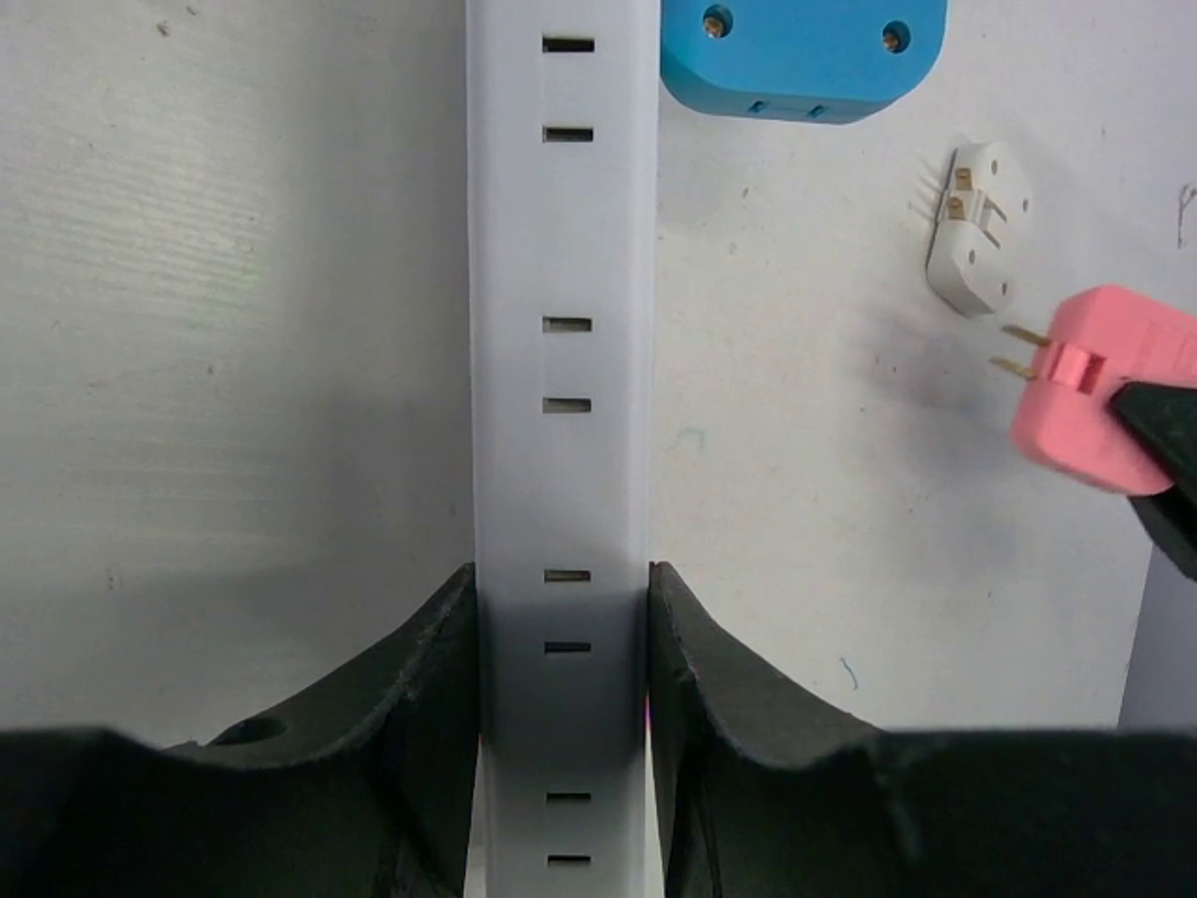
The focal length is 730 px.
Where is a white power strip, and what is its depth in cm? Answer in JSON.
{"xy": [563, 70], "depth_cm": 10.9}
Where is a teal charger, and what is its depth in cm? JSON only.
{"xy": [795, 60], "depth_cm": 13.8}
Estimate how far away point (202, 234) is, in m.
0.14
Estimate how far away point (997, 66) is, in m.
0.33
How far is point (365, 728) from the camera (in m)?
0.07
